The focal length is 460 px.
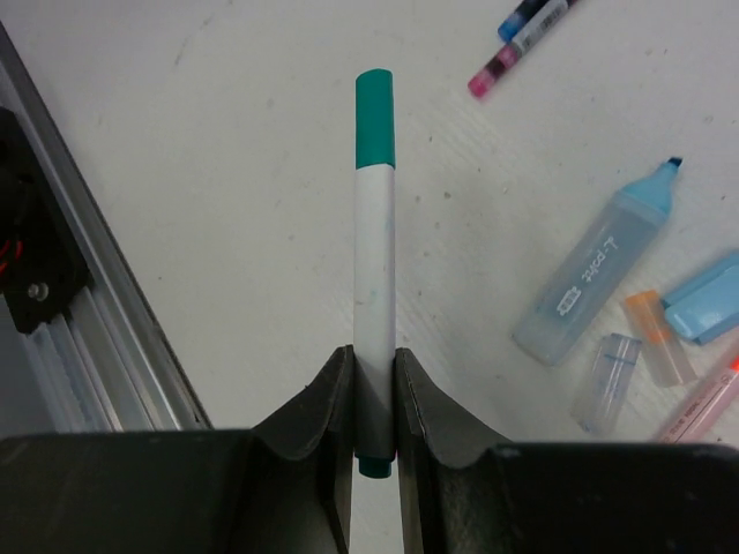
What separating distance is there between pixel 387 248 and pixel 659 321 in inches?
5.15

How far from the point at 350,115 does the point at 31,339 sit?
28.5cm

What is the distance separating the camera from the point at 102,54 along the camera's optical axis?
35.7cm

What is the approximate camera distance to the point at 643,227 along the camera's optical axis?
0.188m

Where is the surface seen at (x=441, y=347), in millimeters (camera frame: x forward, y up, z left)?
(222, -31, -31)

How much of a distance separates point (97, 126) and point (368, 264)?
32.6 centimetres

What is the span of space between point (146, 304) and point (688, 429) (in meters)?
0.306

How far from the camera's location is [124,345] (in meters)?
0.298

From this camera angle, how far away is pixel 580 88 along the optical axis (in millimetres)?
215

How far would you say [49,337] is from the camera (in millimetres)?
324

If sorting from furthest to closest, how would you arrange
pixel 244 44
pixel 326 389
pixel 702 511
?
pixel 244 44 → pixel 326 389 → pixel 702 511

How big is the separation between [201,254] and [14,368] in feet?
0.601

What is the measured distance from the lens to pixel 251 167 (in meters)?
0.283

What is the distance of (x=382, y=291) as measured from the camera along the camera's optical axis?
0.128 metres

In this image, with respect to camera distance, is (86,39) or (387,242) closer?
(387,242)

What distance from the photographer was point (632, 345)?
19.1cm

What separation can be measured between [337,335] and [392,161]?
0.417ft

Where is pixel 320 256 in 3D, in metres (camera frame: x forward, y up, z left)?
(0.254, 0.015, 0.033)

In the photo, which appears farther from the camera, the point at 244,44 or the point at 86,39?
the point at 86,39

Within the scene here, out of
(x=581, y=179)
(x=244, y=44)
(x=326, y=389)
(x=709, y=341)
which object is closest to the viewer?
(x=326, y=389)

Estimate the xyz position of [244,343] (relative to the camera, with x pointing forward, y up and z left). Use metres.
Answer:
(0.265, -0.035, 0.079)

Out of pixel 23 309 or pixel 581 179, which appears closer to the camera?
pixel 581 179

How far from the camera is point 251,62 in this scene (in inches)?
11.64
